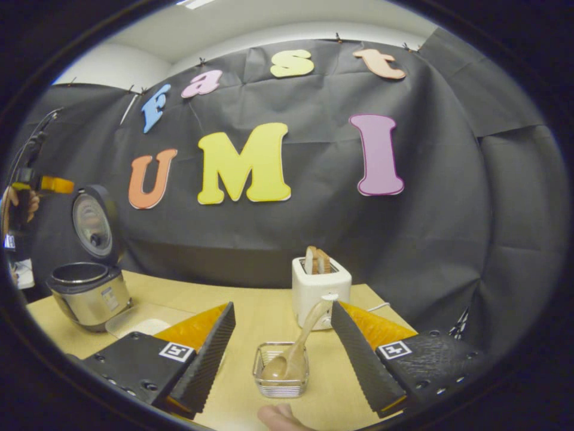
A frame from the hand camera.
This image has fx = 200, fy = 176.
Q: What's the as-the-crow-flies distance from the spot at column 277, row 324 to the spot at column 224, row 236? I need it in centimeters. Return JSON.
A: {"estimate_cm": 37.8}
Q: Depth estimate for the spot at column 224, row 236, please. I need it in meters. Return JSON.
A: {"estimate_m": 0.659}
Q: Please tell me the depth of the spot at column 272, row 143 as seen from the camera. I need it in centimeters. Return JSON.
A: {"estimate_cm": 62.7}
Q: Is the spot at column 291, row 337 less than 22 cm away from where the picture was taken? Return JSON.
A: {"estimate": false}
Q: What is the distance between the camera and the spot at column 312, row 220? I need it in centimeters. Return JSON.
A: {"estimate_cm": 60.5}
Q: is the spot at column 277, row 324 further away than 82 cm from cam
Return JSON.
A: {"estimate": false}
